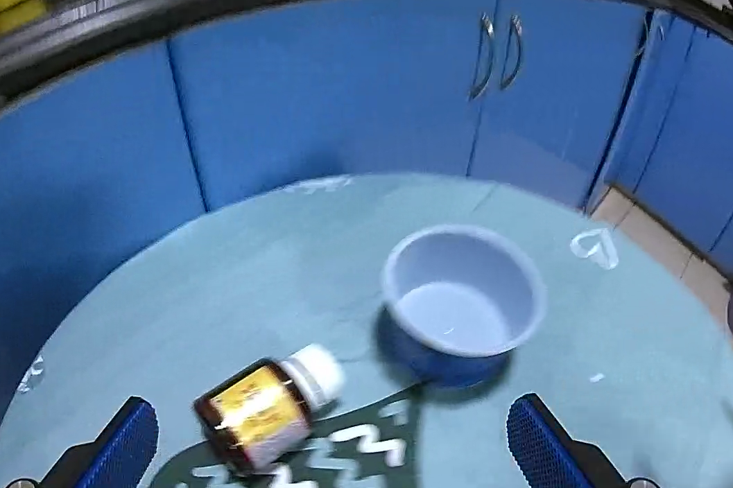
width of the small brown bottle at <261, 411> = 4 cm
farther target (the blue cup, the small brown bottle at <261, 411>) = The blue cup
